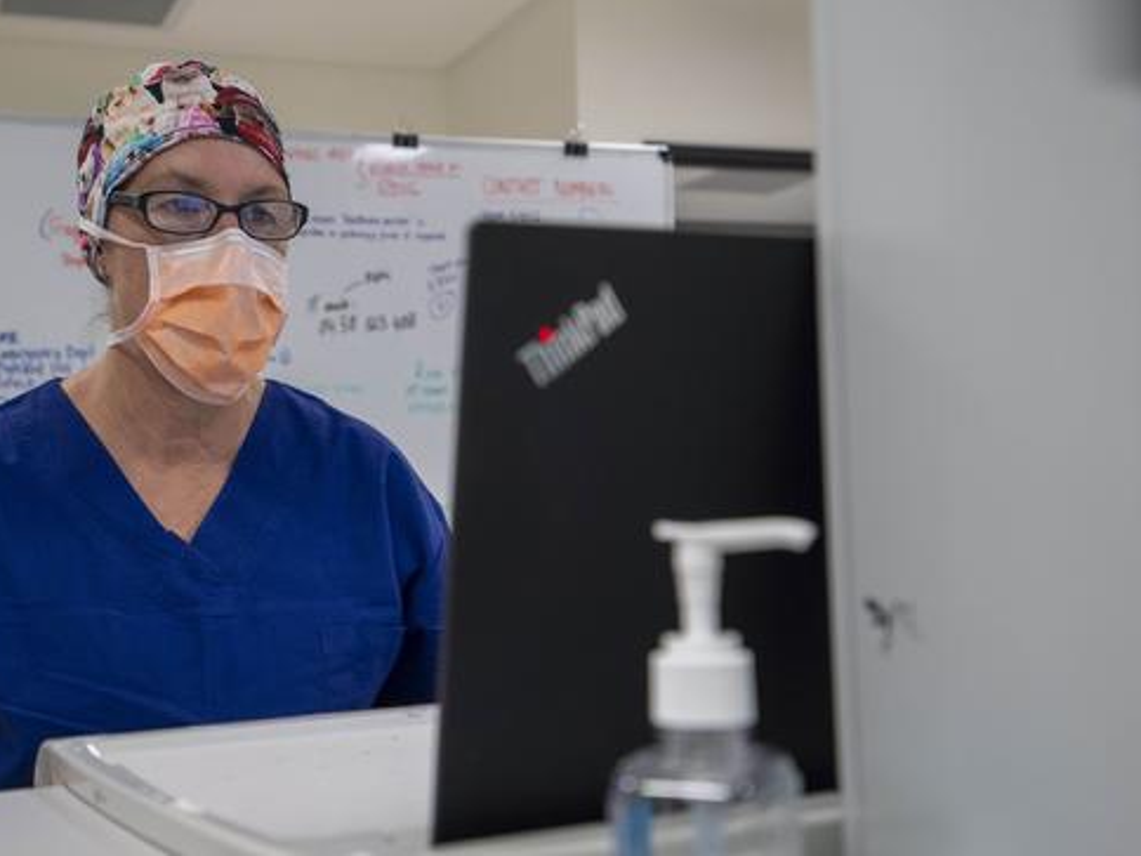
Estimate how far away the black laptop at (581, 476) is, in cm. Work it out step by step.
Edges: (628, 227), (600, 821)
Real span ~ 20.5 cm
Span in the image = sqrt((628 - 600)**2 + (821 - 227)**2) = 595 px
Focal length ~ 1310 px
Distance = focal length * real span / span in the image = 1310 * 20.5 / 595 = 45.1 cm
